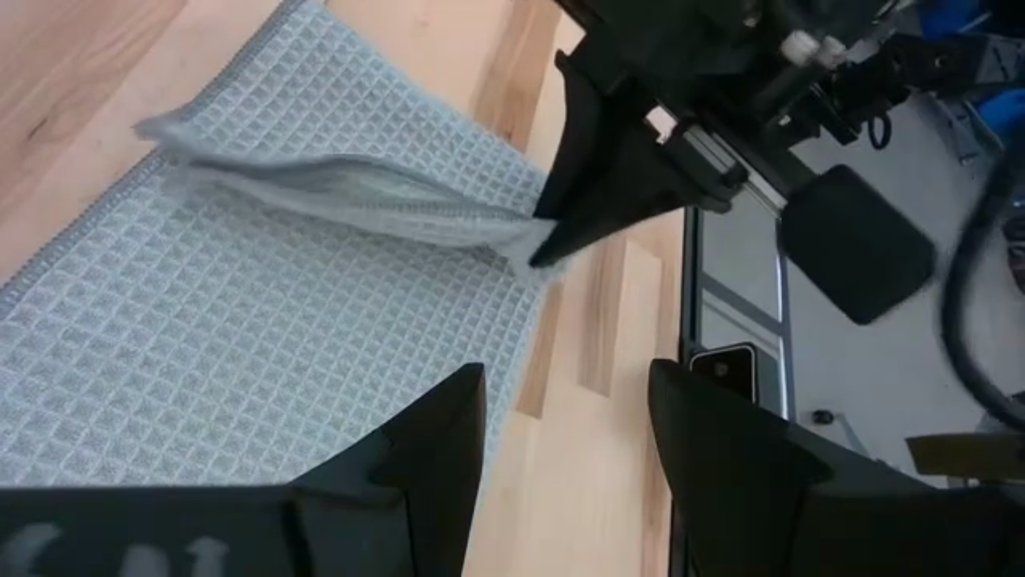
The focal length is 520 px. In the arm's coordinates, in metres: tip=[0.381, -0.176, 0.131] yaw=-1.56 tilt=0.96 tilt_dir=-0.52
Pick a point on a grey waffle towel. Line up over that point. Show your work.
Grey waffle towel: pixel (229, 327)
Where the gripper would land: (351, 455)
Offset right in the picture ≈ -0.054 m
Offset up in the picture ≈ 0.042 m
Picture right, in the arm's axes = (cos(yaw), sin(yaw)) = (cos(-1.56), sin(-1.56)) = (0.011, -1.000)
Picture up, in the arm's axes = (-sin(yaw), cos(yaw)) = (1.000, 0.011)
Move = offset right × picture right + offset up × picture up = -0.054 × (0.011, -1.000) + 0.042 × (1.000, 0.011) = (0.041, 0.054) m
New position = tip + move = (0.381, -0.176) + (0.041, 0.054) = (0.422, -0.122) m
Distance to move = √(0.041² + 0.054²) = 0.068 m
Lined up before the move (within 0.02 m)? 0.068 ≥ 0.02, so no
